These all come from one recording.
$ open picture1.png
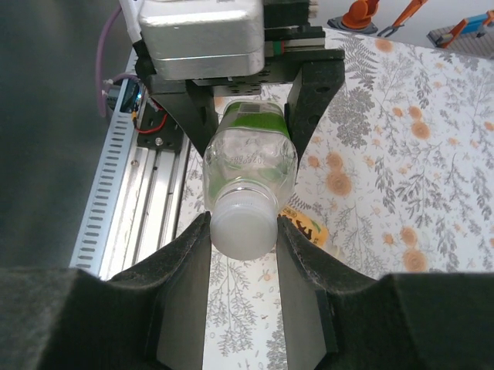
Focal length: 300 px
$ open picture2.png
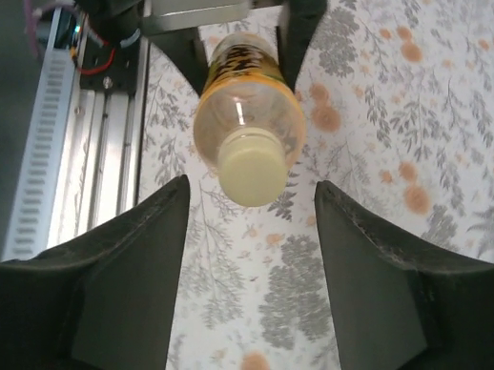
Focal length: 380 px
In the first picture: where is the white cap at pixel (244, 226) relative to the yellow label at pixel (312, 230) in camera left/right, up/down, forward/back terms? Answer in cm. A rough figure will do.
left: 9, up: 5, back: 28
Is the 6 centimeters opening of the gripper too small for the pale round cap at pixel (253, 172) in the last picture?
no
